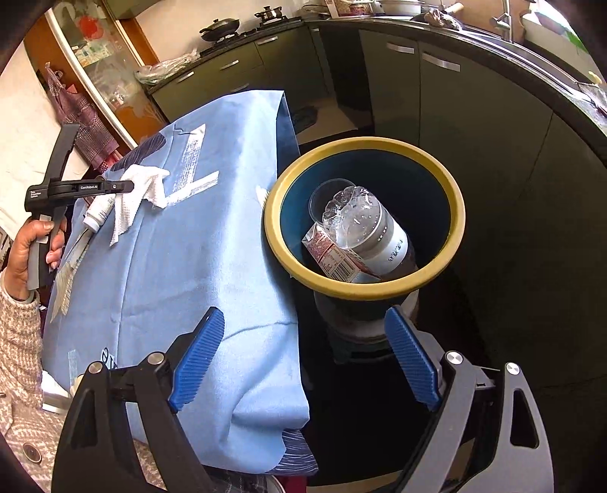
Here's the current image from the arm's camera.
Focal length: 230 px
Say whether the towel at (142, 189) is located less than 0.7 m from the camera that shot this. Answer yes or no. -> yes
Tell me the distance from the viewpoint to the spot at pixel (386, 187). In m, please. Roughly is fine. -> about 0.32 m
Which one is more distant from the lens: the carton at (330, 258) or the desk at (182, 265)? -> the carton
